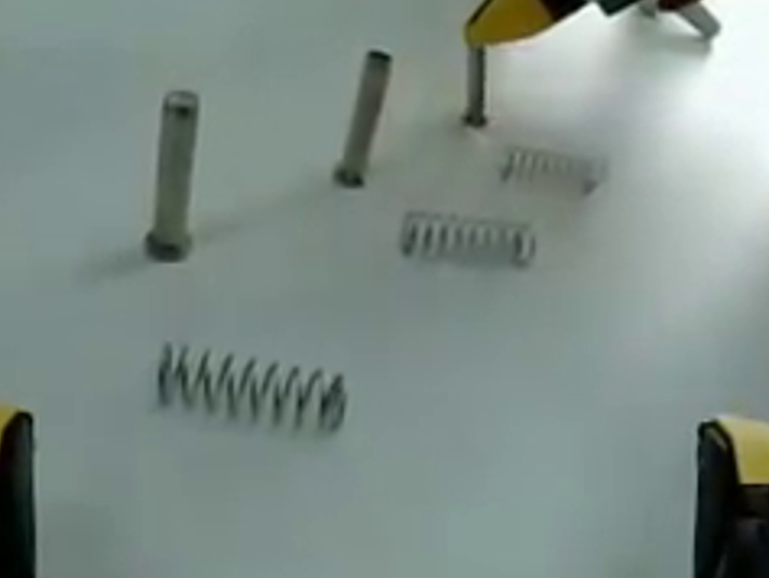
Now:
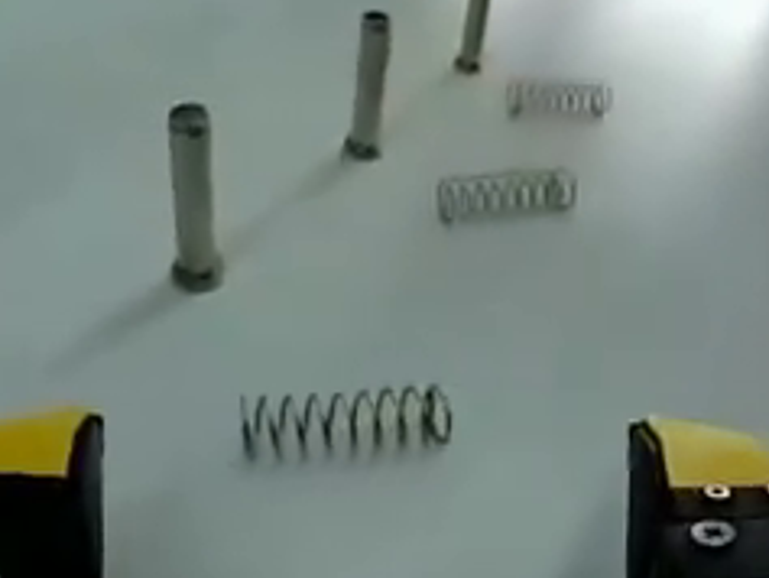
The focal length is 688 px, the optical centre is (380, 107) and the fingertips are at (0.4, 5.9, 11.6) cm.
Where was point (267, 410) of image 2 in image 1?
[186, 359]
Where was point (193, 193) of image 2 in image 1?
[173, 171]
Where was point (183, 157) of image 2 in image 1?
[170, 137]
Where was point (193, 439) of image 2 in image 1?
[124, 382]
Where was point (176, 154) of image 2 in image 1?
[165, 134]
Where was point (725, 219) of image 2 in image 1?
[681, 300]
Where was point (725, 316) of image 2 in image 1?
[652, 385]
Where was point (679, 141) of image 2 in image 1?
[659, 224]
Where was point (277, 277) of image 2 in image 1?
[240, 265]
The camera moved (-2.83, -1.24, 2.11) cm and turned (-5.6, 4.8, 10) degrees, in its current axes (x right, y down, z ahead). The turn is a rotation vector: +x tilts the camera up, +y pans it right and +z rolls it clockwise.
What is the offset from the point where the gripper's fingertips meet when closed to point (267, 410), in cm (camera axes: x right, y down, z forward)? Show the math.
In image 1: (186, 359)
Lens distortion: noticeable, but triangulation still works here
With the camera's turn undone = (186, 359) rotated by (5.6, -4.8, -10) degrees = (171, 325)
Disparity in x = 171 - 267 = -96 px
Pixels from centre = 171 - 380 = -209 px
Depth = (focal length * move right - pixels from centre * move ahead) / disparity = (688 * (-2.83) - (-209) * 2.11) / (-96) = (-1947.04 - (-440.99)) / (-96) = -1506.05 / (-96) = 15.7 cm
Right of the camera: about -2.8 cm
Down from the camera: about 7.5 cm
Offset = (right, down, depth) - fingertips = (-2.8, 7.5, 15.7) - (0.4, 5.9, 11.6) = (-3.2, 1.6, 4.1) cm
Would closing now pinch that exact spot? no
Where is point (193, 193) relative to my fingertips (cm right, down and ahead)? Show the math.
In image 1: (173, 171)
Lens distortion: small
With the camera's turn undone = (173, 171) rotated by (5.6, -4.8, -10) degrees = (119, 146)
Disparity in x = 119 - 193 = -74 px
Pixels from centre = 119 - 380 = -261 px
Depth = (focal length * move right - pixels from centre * move ahead) / disparity = (688 * (-2.83) - (-261) * 2.11) / (-74) = (-1947.04 - (-550.71)) / (-74) = -1396.33 / (-74) = 18.9 cm
Right of the camera: about -5.3 cm
Down from the camera: about 2.4 cm
Offset = (right, down, depth) - fingertips = (-5.3, 2.4, 18.9) - (0.4, 5.9, 11.6) = (-5.7, -3.5, 7.3) cm
Would closing now pinch that exact spot? no
